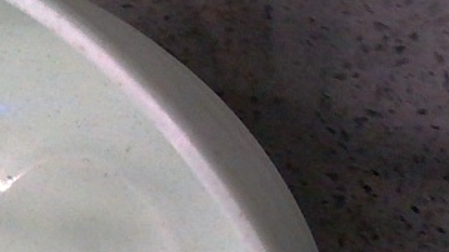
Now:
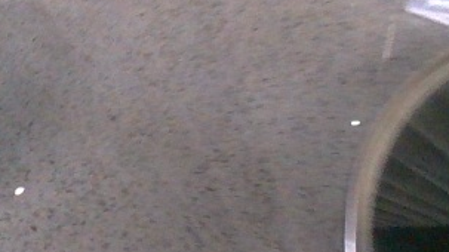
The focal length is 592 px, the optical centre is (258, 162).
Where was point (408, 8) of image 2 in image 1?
out of view
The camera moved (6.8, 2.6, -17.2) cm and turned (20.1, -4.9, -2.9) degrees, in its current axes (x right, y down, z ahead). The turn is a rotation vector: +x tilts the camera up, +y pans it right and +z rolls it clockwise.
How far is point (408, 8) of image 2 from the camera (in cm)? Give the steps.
In image 1: out of view, so can't triangulate
Depth by eye ≈ 34.7 cm
